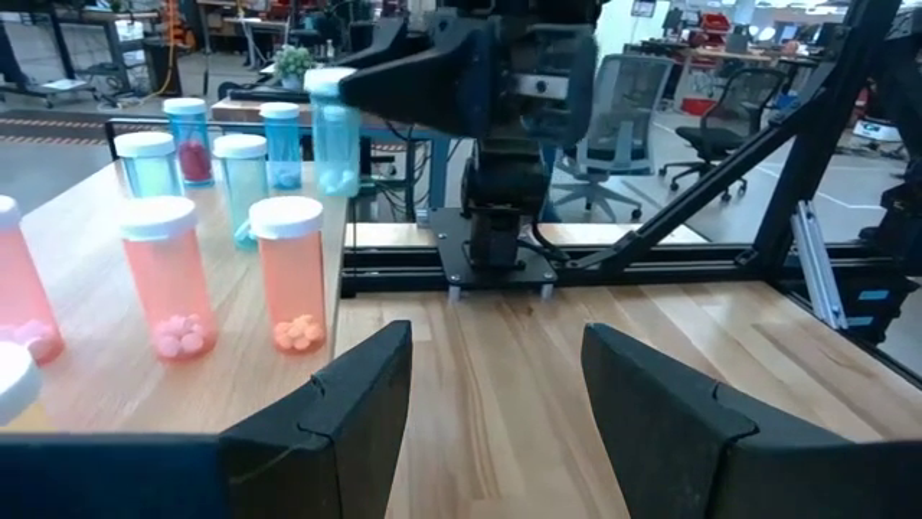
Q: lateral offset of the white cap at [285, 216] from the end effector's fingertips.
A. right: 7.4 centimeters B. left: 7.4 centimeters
B.
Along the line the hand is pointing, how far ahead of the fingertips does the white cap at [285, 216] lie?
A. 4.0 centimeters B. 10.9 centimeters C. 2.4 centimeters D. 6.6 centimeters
D.
